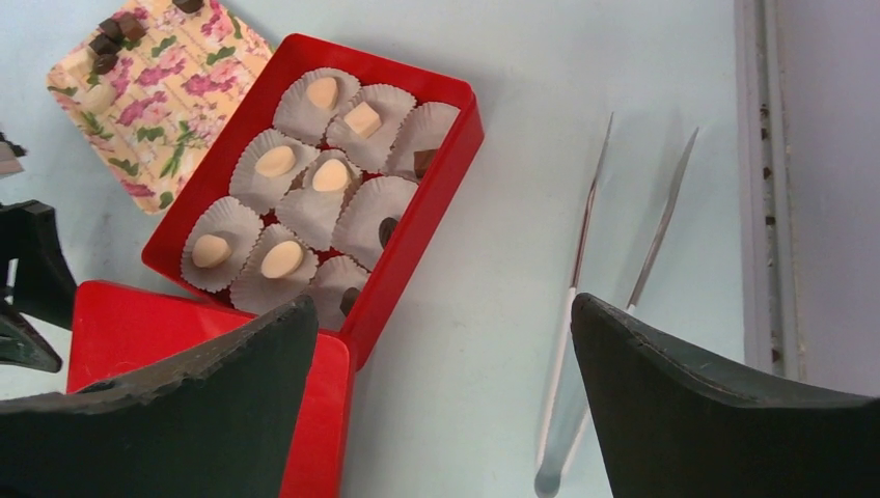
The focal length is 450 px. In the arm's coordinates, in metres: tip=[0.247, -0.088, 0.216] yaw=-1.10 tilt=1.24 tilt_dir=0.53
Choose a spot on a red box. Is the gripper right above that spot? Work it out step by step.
Red box: pixel (303, 54)
Where the gripper would land: (496, 365)
Offset right in the picture ≈ -0.168 m
Offset up in the picture ≈ 0.291 m
Picture right, in the arm's axes = (cos(yaw), sin(yaw)) = (cos(-1.10), sin(-1.10)) = (0.454, -0.891)
Picture up, in the arm's axes = (-sin(yaw), cos(yaw)) = (0.891, 0.454)
Move = offset right × picture right + offset up × picture up = -0.168 × (0.454, -0.891) + 0.291 × (0.891, 0.454) = (0.183, 0.282) m
Target = tip + move = (0.247, -0.088) + (0.183, 0.282) = (0.430, 0.194) m
Distance to move = √(0.183² + 0.282²) = 0.336 m
Lined up (within 0.02 m)? 0.336 ≥ 0.02, so no
